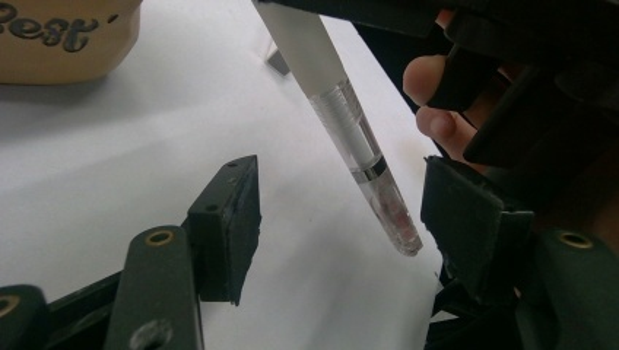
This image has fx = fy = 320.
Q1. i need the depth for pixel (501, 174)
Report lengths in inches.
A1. 5.0in

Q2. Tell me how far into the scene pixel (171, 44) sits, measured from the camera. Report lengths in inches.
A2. 6.7in

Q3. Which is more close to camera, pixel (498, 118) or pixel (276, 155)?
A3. pixel (498, 118)

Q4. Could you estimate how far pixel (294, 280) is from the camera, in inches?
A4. 6.1in

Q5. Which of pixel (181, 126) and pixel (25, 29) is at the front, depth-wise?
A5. pixel (25, 29)

